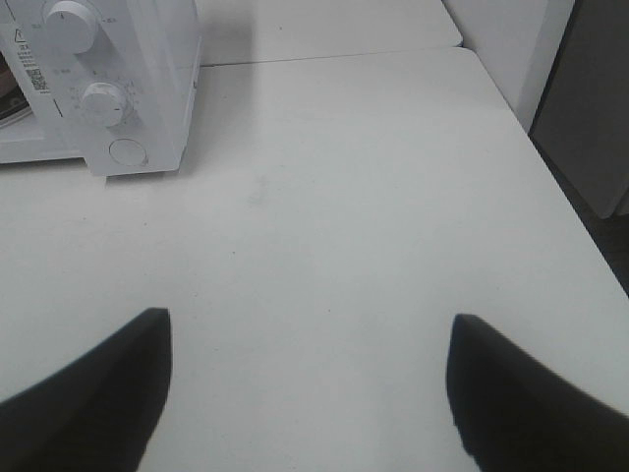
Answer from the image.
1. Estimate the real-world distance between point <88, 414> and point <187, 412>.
31.7 cm
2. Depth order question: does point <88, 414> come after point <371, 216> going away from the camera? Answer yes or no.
no
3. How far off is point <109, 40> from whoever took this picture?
41.8 cm
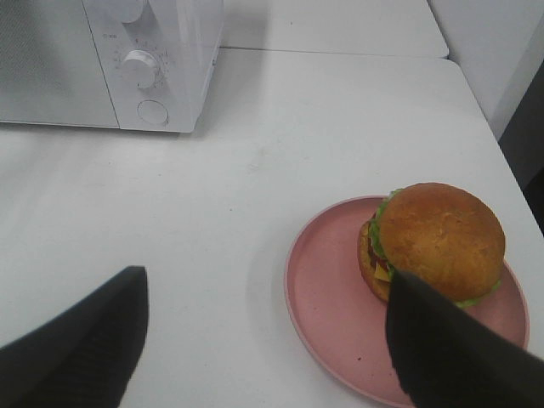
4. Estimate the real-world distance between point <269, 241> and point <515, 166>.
37.8 cm
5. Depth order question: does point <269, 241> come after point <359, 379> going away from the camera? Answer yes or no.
yes
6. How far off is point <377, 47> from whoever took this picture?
70.5 cm
